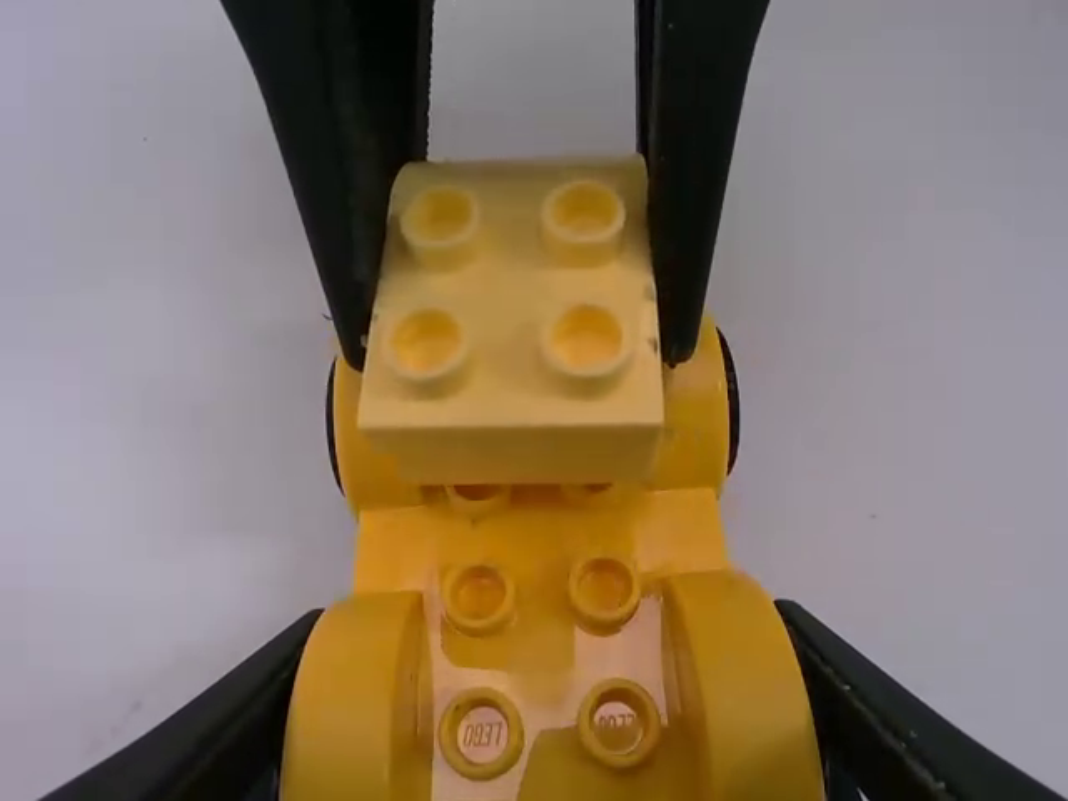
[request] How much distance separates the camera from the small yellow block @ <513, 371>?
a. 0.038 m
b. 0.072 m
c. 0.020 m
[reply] b.
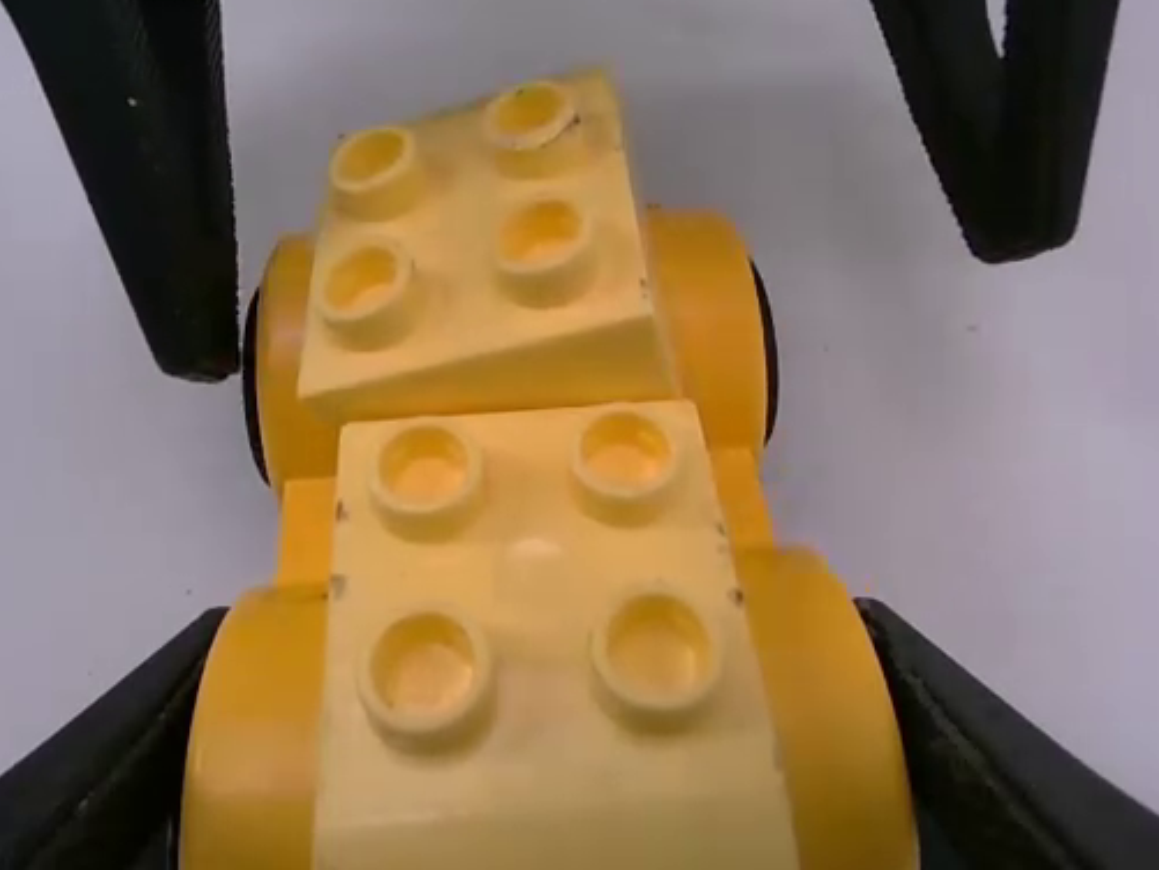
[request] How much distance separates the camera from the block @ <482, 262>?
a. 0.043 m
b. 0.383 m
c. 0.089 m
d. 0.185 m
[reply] c.
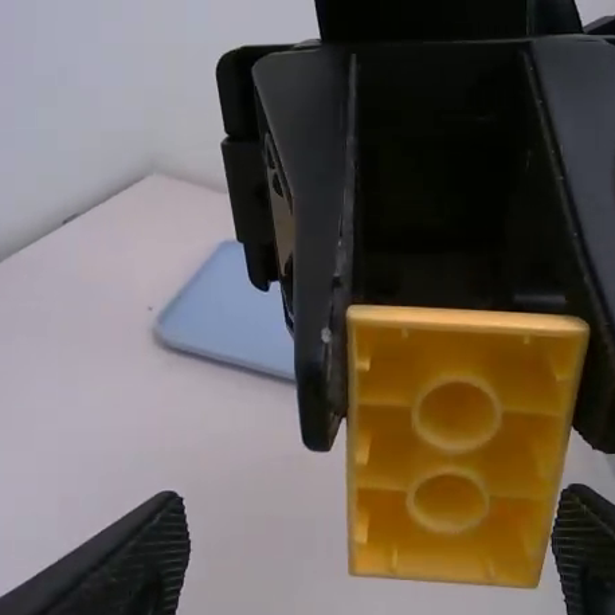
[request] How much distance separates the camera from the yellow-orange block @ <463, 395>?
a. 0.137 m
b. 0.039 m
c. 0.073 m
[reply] c.
